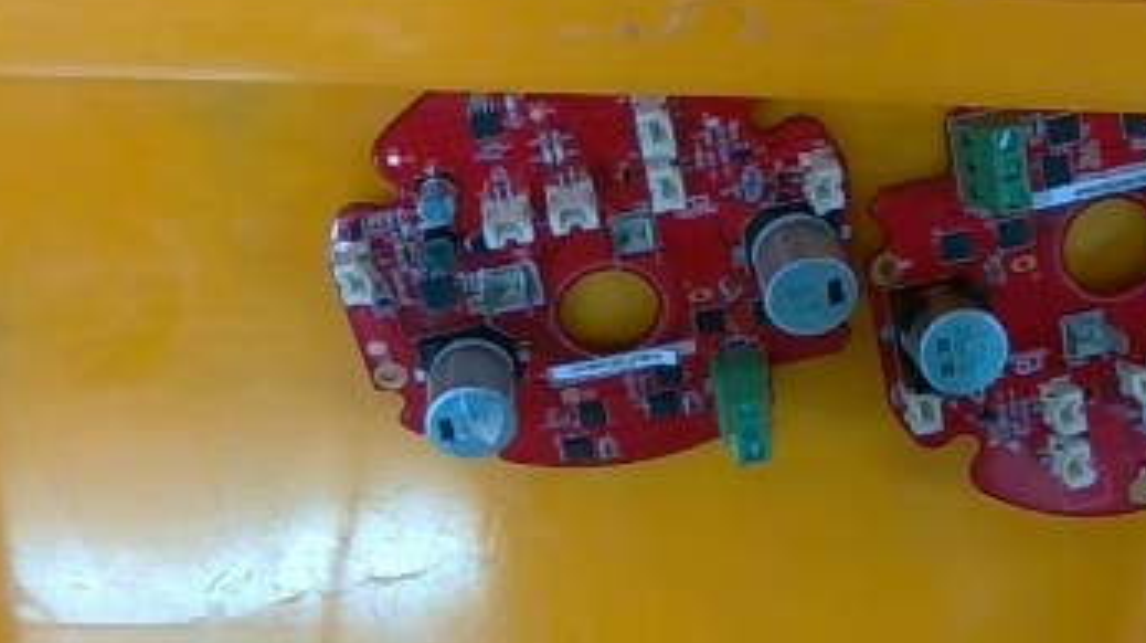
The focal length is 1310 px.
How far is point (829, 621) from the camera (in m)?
0.278
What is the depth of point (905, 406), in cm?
24.2
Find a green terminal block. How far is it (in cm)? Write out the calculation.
Location: (740, 386)
Opposite edges: (741, 349), (741, 462)
Apparent span = 462 - 349 = 113 px
Real span ≈ 2.1 cm
Distance from the camera = focal length · real span / apparent span = 1310 · 2.1 / 113 = 24.3 cm
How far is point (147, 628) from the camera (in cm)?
26.8
